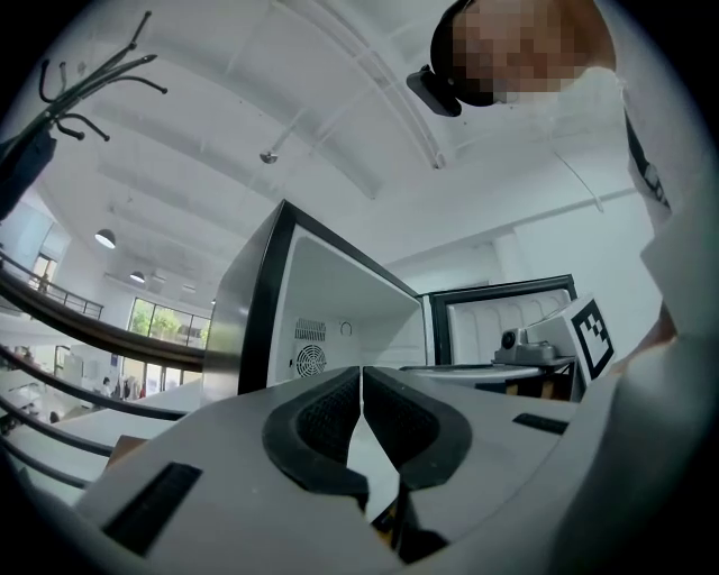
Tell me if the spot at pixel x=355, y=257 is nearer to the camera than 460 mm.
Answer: yes
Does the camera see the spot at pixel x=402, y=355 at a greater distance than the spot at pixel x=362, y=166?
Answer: no
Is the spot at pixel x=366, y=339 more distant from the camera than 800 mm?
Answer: no
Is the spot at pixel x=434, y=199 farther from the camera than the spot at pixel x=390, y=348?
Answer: yes
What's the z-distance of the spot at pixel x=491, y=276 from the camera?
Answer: Approximately 2841 mm.
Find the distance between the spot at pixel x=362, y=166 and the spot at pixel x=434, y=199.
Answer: Roughly 1444 mm.
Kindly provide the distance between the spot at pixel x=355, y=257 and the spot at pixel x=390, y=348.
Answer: Estimated: 312 mm.
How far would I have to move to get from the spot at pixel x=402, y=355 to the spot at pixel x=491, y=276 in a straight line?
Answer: They're about 3441 mm apart.
